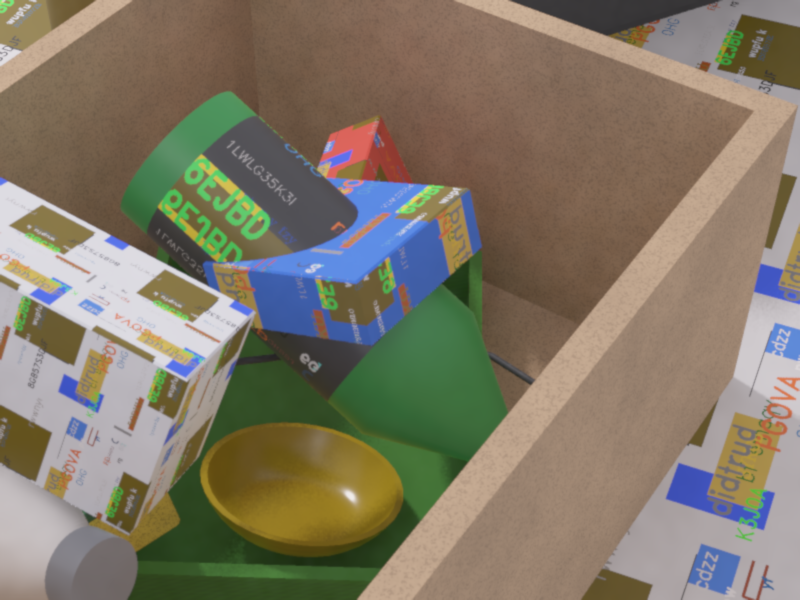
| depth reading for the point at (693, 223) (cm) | 56 |
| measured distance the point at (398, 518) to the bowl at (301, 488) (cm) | 5 |
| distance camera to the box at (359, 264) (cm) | 55 |
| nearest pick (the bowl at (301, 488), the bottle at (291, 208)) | bottle |
